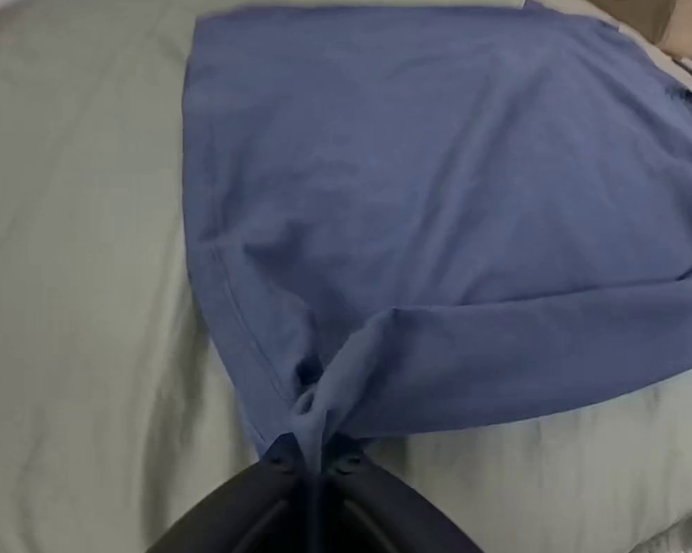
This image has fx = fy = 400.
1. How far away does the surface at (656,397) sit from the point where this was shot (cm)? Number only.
16.6
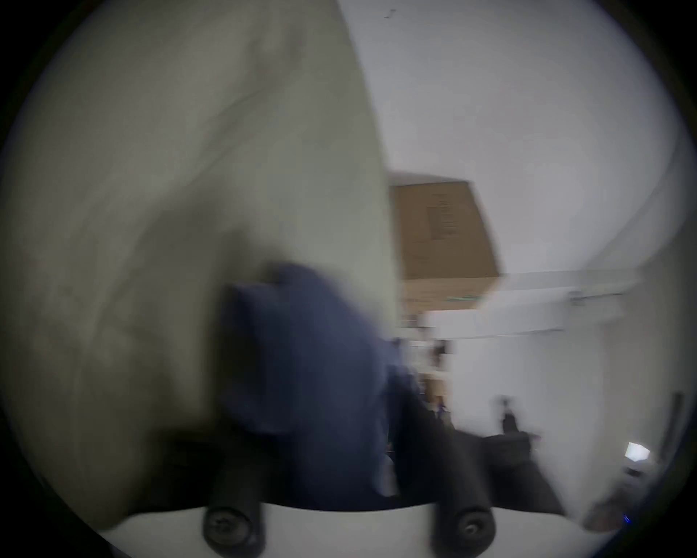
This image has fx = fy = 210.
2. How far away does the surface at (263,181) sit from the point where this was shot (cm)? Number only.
8.4
